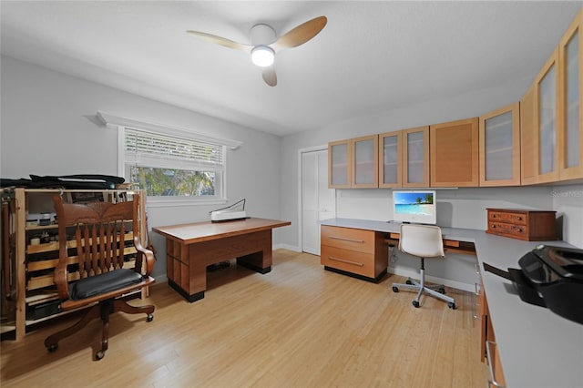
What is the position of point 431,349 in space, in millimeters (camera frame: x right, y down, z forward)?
(1059, 1176, 1604)

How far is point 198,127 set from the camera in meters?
3.16

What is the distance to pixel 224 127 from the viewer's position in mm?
3496

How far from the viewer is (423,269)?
2404 mm

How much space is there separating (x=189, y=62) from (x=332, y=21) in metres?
1.33

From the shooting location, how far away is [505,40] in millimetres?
1656

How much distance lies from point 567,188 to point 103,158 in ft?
15.0

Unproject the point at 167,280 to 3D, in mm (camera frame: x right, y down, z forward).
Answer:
(-1647, 1140, 2805)

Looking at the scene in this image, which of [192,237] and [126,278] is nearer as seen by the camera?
[126,278]

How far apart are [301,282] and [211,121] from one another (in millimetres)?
2736

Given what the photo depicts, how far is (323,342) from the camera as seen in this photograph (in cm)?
169

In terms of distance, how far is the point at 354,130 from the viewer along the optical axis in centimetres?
347

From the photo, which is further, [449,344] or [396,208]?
[396,208]

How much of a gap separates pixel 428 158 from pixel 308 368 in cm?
246

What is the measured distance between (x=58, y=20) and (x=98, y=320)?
247 centimetres

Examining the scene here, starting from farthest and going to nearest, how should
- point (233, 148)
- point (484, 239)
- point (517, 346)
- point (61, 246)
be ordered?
1. point (233, 148)
2. point (484, 239)
3. point (61, 246)
4. point (517, 346)

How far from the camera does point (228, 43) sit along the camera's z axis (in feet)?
4.93

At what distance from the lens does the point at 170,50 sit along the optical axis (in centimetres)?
182

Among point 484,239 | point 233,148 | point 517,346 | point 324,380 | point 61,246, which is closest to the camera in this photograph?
point 517,346

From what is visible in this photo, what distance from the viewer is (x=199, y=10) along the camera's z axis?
142 cm

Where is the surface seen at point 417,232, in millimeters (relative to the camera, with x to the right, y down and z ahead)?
(1338, 411, 2246)

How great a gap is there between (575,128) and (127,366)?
2972mm
